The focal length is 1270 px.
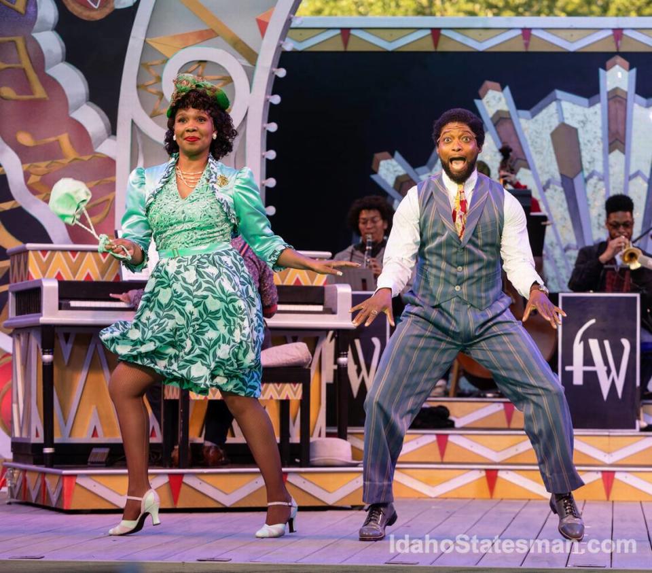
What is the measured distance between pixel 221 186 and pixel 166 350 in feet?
2.50

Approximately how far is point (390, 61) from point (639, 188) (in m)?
2.49

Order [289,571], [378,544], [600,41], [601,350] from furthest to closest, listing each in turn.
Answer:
[600,41]
[601,350]
[378,544]
[289,571]

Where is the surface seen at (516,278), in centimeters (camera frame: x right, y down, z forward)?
(82, -4, 546)

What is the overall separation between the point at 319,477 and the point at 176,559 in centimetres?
226

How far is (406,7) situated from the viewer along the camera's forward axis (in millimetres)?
24609

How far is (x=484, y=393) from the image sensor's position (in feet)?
31.3

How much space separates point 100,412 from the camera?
726cm

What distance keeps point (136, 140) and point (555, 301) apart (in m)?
3.13

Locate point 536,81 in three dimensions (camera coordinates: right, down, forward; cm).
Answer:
(187, -183, 1128)

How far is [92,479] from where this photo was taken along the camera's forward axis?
21.6 feet

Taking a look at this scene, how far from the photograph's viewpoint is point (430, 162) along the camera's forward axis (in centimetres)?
1143

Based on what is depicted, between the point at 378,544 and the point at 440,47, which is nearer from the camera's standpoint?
the point at 378,544

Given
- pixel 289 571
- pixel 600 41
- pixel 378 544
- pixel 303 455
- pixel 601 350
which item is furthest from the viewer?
pixel 600 41

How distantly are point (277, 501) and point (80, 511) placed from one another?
167 centimetres

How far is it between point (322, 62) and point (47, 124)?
164 inches

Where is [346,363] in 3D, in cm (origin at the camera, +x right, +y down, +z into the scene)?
(12, 44, 727)

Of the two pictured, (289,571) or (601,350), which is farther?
(601,350)

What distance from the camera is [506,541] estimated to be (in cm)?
541

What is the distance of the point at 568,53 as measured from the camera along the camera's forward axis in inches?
443

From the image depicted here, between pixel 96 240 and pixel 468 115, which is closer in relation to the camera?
pixel 468 115

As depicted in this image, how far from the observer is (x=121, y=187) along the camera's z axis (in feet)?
25.6

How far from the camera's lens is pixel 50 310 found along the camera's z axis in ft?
21.9
